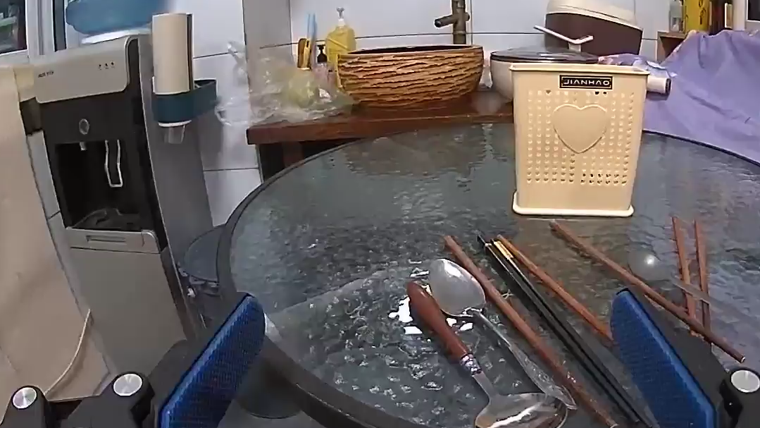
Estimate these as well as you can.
Prompt: Would you mind estimating how wide the basket-style basin at 382,77 is, in metres? Format: JSON
Response: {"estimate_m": 0.137}

Prompt: What is the depth value of the basket-style basin at 382,77, in metres? Format: JSON
Response: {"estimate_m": 0.985}

Prompt: Measure the metal spoon at 457,290 to the basket-style basin at 382,77, straight line. (Unit: metres) Format: JSON
Response: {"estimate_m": 0.756}

